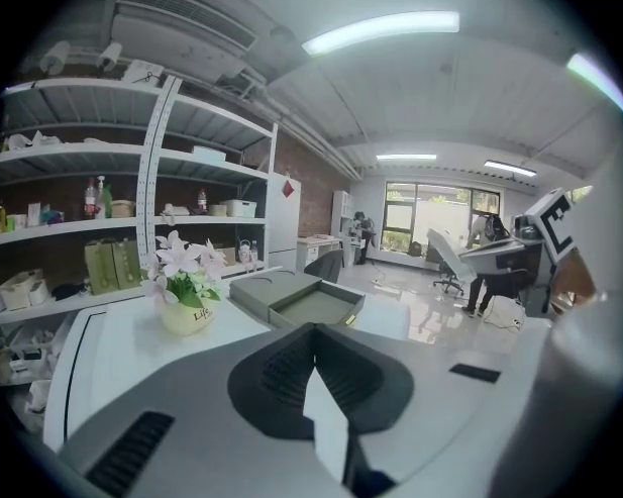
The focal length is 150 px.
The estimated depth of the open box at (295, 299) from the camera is 0.42 meters.
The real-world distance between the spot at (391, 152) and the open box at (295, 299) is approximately 4.21 meters.
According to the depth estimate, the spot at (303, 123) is 1.90 meters from the camera.
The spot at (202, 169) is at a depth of 1.01 meters.
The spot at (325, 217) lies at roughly 3.73 meters from the camera.
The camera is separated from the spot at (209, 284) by 0.24 meters.
